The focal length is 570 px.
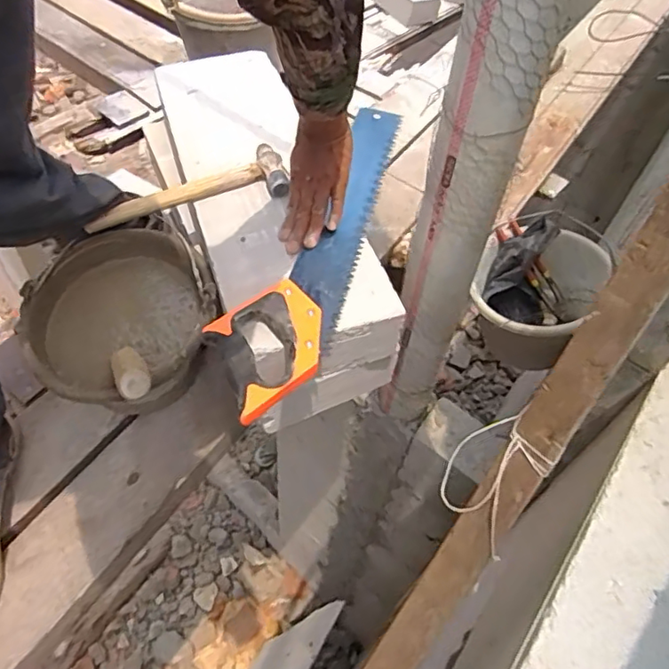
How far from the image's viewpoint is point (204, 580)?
7.791ft

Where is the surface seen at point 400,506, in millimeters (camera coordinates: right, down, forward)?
(135, 356, 1251)

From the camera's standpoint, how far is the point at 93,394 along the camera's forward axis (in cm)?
63.4

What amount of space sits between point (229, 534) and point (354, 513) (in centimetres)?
114.7

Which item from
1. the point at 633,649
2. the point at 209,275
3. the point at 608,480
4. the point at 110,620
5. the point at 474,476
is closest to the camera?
the point at 633,649

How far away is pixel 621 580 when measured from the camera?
0.317 metres

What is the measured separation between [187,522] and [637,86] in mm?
2679

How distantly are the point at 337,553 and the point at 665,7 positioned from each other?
75.64 inches

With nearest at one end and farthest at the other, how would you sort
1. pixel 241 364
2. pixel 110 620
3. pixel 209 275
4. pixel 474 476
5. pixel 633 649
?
1. pixel 633 649
2. pixel 241 364
3. pixel 209 275
4. pixel 474 476
5. pixel 110 620

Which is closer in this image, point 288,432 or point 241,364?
point 241,364

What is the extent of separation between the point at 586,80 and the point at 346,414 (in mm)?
955

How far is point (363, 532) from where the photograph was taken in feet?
4.894

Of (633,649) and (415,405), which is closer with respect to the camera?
(633,649)

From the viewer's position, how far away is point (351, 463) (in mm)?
1280

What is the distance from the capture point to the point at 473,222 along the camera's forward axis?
0.621m

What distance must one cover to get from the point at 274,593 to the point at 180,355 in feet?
6.410

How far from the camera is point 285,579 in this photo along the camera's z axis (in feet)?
8.014

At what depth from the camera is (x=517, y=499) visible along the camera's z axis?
33.3cm

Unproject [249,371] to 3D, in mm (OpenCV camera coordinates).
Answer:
(-87, 36, 579)

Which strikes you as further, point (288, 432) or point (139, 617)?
point (139, 617)

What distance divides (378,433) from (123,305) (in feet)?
1.791

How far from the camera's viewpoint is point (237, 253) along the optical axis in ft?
2.307

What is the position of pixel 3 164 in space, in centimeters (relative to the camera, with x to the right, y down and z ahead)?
(-31.8, -16.3, 51.9)
